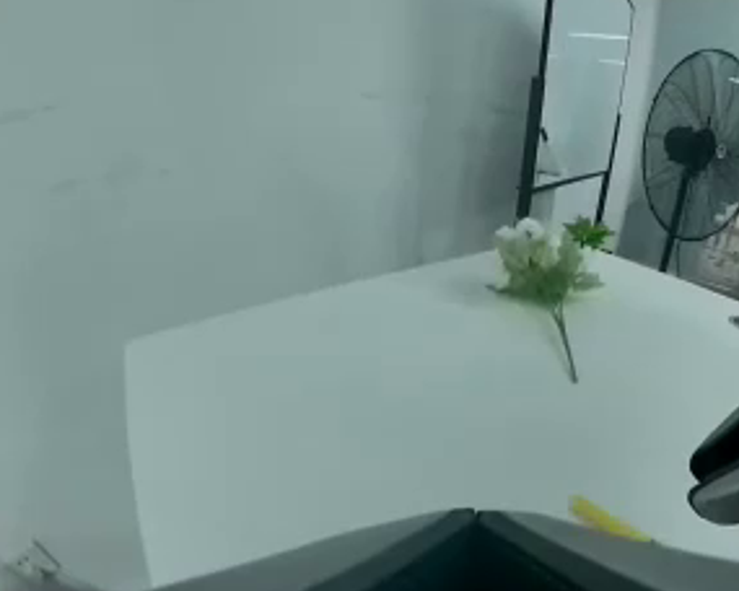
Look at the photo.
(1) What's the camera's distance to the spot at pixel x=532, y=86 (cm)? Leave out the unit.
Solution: 90.7
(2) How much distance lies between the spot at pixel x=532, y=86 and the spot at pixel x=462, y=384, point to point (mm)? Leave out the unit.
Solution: 892
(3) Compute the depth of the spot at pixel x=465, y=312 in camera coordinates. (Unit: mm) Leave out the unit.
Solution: 538
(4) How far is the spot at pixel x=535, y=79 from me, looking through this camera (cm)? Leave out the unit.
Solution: 89.6
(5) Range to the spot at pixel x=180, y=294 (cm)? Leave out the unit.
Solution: 73.2
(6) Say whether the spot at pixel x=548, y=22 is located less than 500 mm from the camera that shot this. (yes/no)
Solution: no
